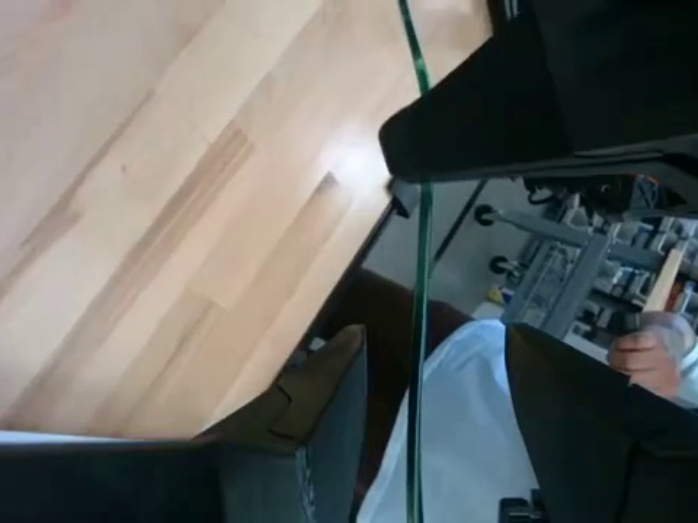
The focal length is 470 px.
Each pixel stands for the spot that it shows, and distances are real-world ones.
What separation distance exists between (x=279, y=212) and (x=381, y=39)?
0.158 metres

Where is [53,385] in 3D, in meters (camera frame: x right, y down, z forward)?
(-0.164, 0.069, 0.275)

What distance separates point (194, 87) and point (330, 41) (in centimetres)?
11.0

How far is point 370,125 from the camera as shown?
0.396m

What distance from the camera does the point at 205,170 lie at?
0.297 m

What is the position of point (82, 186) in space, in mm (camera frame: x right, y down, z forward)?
(-133, -38, 248)

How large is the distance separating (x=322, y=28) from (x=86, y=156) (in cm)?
17.3

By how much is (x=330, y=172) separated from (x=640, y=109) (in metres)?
0.317

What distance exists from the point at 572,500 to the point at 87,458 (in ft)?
0.235

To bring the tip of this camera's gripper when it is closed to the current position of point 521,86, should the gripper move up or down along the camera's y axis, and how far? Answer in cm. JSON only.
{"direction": "up", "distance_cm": 5.2}

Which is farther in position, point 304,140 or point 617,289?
point 617,289

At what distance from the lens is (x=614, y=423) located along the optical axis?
6.2 cm

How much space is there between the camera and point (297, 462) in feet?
0.202

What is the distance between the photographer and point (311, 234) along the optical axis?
390mm

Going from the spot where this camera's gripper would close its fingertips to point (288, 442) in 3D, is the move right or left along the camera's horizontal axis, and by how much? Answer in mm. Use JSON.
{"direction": "left", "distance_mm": 28}

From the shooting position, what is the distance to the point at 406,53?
0.396 metres

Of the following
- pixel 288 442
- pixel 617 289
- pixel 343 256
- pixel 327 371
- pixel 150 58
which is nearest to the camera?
pixel 288 442

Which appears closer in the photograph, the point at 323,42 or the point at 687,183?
the point at 687,183

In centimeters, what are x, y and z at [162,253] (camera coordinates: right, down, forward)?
(-11.2, -0.5, 29.6)

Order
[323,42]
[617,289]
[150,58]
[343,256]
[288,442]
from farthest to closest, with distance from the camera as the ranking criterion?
[617,289], [343,256], [323,42], [150,58], [288,442]

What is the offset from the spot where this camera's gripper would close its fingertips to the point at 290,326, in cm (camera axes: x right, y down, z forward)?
(-7.0, 3.6, 30.3)

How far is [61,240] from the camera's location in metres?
0.251

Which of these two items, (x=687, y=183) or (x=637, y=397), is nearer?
(x=637, y=397)

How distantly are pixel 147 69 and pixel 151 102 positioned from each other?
0.054 ft

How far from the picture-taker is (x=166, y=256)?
299 mm

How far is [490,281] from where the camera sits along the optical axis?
2.405 metres

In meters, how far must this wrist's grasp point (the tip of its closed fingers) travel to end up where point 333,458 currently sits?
0.038
